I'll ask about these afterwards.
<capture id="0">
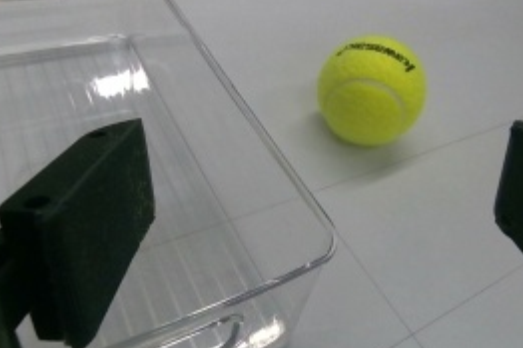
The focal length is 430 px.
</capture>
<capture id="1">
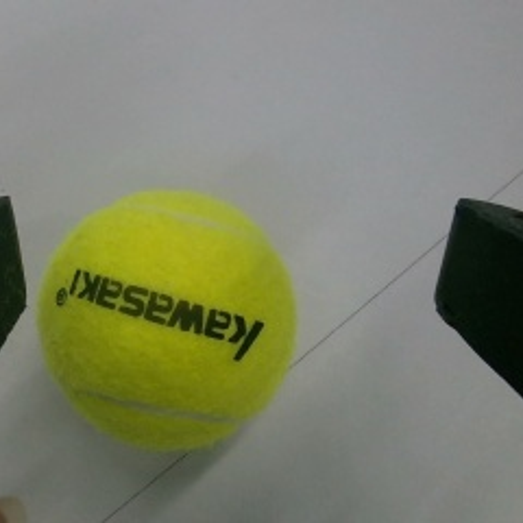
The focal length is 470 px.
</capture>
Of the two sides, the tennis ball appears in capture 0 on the right.
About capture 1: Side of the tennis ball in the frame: left.
